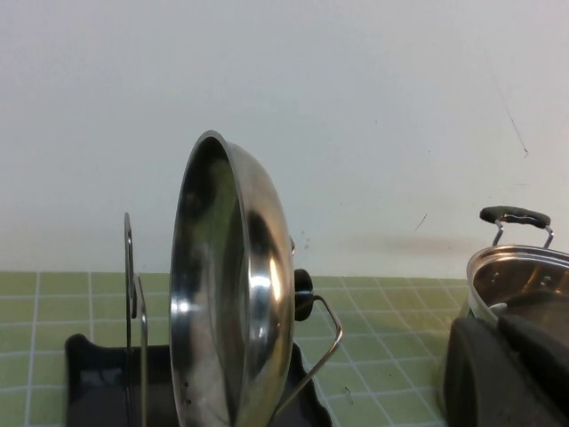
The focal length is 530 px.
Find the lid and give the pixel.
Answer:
(227, 294)

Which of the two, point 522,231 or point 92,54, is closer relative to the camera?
point 92,54

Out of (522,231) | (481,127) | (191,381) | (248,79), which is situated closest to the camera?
(191,381)

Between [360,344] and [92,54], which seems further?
[360,344]

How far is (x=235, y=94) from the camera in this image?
1.676 ft

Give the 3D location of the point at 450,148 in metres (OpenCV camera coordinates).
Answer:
(0.191, -0.079, 0.621)

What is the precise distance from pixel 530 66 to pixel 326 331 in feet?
1.195

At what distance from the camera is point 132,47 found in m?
0.456

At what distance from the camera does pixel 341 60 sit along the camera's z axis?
0.522m

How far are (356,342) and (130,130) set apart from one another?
0.318 meters

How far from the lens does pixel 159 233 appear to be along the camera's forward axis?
577mm

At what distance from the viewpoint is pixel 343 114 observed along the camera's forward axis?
21.89 inches

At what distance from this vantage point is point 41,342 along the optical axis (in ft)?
1.603

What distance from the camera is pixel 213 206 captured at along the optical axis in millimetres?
412

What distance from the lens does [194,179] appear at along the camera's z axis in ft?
1.329

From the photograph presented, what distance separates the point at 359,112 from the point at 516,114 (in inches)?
7.74

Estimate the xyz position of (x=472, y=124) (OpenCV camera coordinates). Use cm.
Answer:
(21.3, -10.4, 61.0)

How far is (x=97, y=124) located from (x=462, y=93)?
380mm
